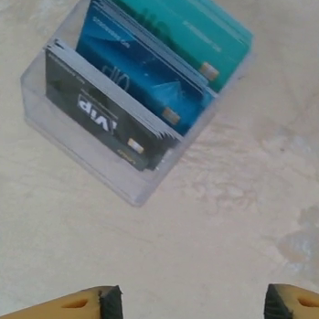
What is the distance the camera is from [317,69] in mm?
282

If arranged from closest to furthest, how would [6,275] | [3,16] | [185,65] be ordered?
[185,65] < [6,275] < [3,16]

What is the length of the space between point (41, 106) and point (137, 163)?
0.273 ft

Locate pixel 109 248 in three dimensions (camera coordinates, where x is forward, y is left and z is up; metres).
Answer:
(0.260, 0.035, -0.064)

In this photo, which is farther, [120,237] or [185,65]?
[120,237]

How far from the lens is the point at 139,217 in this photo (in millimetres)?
263

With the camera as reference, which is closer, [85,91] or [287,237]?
[85,91]

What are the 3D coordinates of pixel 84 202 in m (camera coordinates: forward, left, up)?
(0.263, 0.053, -0.031)

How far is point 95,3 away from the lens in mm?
218

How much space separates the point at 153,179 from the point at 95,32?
107 millimetres

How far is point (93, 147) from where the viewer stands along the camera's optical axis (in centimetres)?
26.7

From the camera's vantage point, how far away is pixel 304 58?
0.283 m

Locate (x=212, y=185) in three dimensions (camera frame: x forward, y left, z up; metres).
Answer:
(0.268, -0.040, -0.019)

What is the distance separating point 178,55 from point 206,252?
0.140 m

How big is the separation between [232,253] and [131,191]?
0.087m

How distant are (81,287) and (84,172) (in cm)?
8.2

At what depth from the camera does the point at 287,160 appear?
0.891 ft

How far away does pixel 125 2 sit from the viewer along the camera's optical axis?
226 mm

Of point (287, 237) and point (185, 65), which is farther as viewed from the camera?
point (287, 237)

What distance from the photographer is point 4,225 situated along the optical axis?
260mm

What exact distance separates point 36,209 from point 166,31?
15.1cm

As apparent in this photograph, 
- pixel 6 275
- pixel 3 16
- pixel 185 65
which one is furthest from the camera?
pixel 3 16

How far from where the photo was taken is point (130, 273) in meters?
0.258
